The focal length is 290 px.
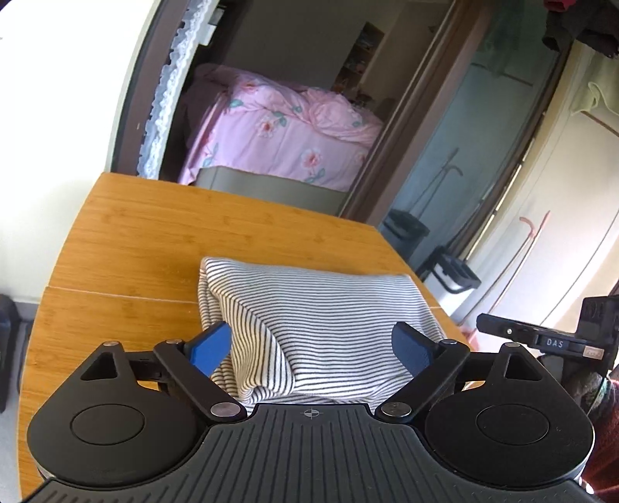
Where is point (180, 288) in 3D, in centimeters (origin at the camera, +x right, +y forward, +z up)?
(-13.6, 27.8, -3.6)

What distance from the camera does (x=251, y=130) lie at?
119.4 centimetres

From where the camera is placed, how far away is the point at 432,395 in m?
0.066

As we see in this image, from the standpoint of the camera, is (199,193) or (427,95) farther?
(427,95)

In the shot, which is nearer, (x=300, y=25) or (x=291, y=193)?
(x=291, y=193)

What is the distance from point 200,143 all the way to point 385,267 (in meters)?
1.005

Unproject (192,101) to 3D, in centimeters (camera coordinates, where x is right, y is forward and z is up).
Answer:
(-76.8, 156.1, 98.2)

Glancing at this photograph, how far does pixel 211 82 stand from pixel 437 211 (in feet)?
4.850

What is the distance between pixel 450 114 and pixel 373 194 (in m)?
1.030

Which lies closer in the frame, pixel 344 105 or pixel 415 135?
pixel 415 135

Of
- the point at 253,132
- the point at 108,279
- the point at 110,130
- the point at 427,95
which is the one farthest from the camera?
the point at 253,132

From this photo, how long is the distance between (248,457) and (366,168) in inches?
39.25

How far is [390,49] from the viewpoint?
2.866 metres

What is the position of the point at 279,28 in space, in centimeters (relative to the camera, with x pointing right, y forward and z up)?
(-35.3, 247.9, 250.4)

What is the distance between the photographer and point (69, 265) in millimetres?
217

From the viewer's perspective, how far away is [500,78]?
116.9cm

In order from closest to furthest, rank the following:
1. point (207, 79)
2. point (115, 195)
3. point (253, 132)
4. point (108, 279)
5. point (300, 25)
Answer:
point (108, 279) < point (115, 195) < point (253, 132) < point (207, 79) < point (300, 25)

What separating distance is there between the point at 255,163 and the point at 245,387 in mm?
1265

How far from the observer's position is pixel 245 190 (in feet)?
4.647

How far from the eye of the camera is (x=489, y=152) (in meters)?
1.311

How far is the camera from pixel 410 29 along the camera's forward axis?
263.2cm

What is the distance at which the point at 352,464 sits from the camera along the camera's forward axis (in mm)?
43

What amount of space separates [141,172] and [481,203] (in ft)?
5.222
